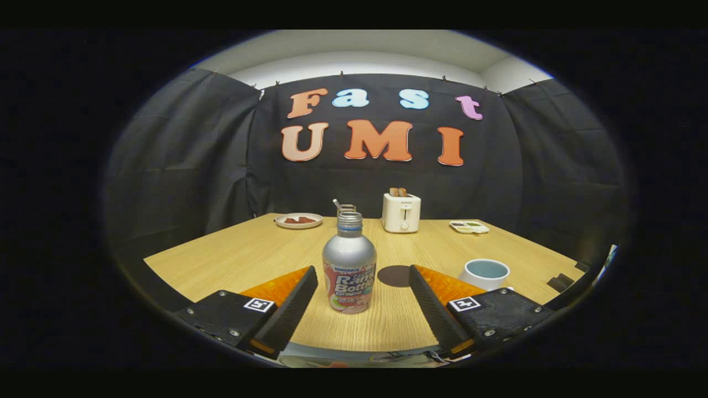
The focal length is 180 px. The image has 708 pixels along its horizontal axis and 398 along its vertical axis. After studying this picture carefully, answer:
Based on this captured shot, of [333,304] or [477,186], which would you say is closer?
[333,304]

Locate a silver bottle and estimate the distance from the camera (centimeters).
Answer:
[349, 270], 18.7 centimeters

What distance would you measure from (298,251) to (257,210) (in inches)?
26.58

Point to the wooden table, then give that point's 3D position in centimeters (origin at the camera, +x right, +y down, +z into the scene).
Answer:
[232,256], at (-30.7, 14.2, 35.1)

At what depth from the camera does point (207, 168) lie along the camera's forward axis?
681 millimetres

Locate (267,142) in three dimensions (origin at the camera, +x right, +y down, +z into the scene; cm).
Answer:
(-50.9, -41.3, 88.1)

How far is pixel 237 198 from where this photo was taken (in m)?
0.876

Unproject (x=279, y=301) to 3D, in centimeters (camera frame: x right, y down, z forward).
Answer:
(-4.5, 6.4, 8.5)

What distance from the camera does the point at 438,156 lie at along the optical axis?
77.5 centimetres

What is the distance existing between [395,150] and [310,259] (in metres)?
0.666

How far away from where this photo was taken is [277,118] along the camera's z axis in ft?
2.809

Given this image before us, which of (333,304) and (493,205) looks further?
(493,205)

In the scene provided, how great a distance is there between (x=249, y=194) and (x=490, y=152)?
4.527 ft

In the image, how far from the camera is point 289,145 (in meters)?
0.871

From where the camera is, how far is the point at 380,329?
6.91 inches

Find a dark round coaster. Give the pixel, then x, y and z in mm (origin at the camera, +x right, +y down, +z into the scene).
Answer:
(394,276), at (70, 155, 322)

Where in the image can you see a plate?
[298,220]

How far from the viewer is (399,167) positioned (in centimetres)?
81.1

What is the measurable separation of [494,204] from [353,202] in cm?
75.9

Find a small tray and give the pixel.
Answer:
(469,226)

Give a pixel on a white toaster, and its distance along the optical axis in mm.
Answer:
(401, 211), 593 mm

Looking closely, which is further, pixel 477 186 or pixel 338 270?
pixel 477 186

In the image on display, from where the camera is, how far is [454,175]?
2.552 ft
